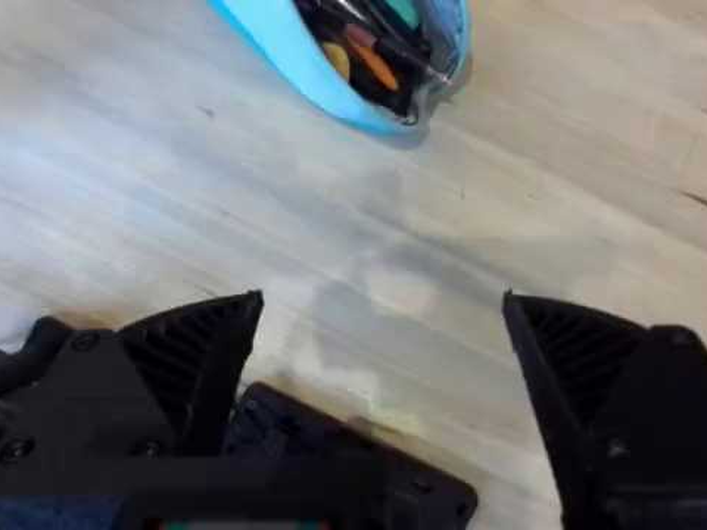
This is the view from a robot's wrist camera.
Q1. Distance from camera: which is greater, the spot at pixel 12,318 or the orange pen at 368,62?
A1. The spot at pixel 12,318

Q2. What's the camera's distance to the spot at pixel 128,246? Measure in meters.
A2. 0.425 m

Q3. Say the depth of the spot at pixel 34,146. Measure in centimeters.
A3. 42.2 cm

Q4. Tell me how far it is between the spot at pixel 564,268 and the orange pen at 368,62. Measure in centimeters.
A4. 21.2 cm

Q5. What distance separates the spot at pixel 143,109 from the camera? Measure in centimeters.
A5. 41.5 cm

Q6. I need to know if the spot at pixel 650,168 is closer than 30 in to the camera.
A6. Yes

